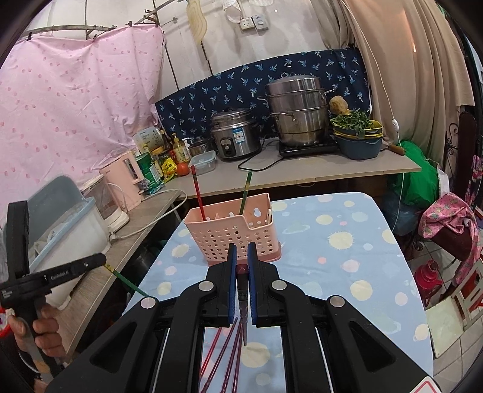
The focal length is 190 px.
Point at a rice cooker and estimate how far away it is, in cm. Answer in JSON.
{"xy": [234, 127], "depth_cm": 88.6}
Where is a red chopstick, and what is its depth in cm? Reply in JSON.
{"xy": [217, 336], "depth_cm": 28.7}
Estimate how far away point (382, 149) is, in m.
0.698
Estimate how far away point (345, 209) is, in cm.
48.9
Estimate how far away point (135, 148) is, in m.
1.053
